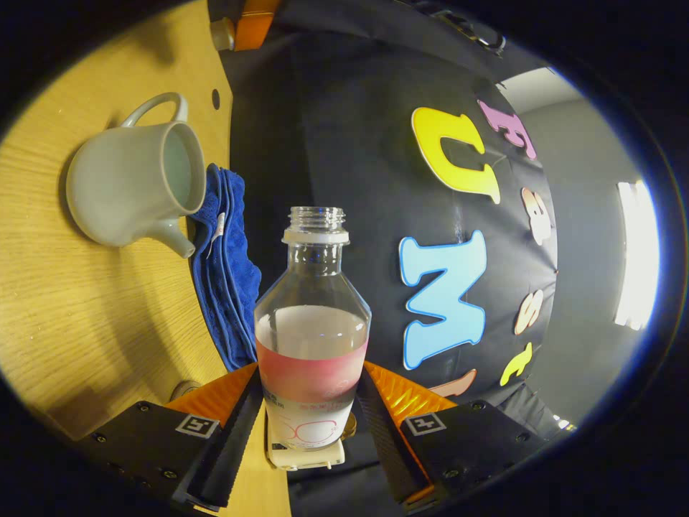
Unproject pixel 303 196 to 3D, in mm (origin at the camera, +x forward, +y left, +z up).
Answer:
(466, 83, 149)

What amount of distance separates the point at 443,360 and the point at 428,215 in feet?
1.502

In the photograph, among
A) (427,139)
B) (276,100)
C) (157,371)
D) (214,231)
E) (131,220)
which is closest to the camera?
(131,220)

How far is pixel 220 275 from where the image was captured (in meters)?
0.227

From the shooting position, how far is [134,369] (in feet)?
0.277

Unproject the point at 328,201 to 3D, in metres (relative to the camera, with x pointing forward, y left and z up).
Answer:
(0.477, 0.032, 0.137)

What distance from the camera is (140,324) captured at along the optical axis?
0.107 metres

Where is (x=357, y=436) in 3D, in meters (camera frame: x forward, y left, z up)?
(0.528, -0.072, -0.631)

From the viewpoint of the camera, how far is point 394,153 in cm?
50.3

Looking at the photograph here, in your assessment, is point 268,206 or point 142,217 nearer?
point 142,217

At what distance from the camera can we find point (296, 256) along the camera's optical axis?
94 mm

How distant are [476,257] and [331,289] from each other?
619mm

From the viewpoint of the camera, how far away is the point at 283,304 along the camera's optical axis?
0.292ft

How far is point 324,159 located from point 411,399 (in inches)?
19.89

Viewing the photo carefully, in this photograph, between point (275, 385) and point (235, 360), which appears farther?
point (235, 360)

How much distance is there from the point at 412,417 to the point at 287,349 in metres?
0.059

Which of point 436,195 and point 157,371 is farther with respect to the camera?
point 436,195

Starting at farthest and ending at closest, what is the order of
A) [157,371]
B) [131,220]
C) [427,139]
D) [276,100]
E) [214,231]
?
[427,139], [276,100], [214,231], [157,371], [131,220]

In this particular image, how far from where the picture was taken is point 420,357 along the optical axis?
1.791 ft

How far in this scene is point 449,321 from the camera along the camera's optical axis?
1.835 feet

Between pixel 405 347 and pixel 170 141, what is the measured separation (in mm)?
604

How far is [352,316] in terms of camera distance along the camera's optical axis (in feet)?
0.303

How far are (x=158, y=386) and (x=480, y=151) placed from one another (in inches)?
35.99
